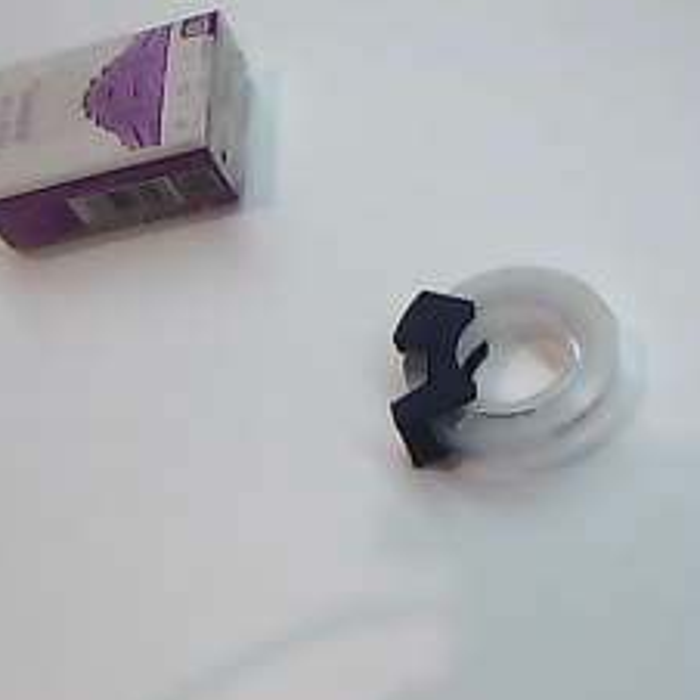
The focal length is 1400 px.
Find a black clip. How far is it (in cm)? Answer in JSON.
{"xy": [435, 320], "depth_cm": 33.0}
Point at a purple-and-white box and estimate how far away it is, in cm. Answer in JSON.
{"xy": [119, 134], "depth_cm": 39.1}
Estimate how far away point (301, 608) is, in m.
0.323
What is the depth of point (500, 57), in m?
0.392
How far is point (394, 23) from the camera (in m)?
0.416
